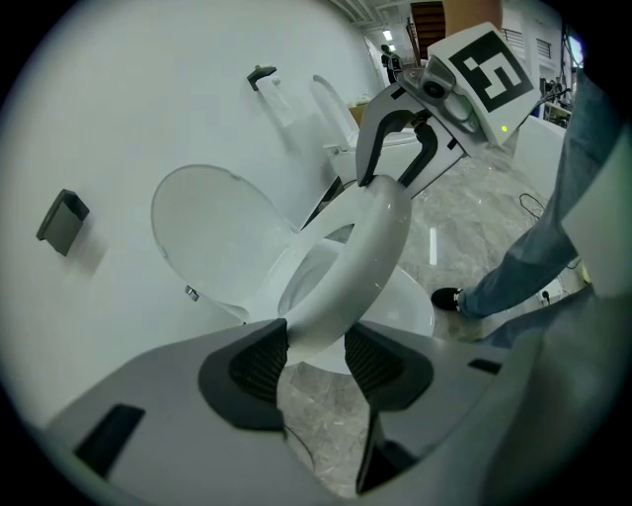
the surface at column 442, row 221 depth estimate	78.2 cm
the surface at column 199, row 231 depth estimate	34.2 cm
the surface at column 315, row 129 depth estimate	103.5 cm
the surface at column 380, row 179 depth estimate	13.2 cm
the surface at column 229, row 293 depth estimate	39.7 cm
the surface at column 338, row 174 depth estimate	105.1 cm
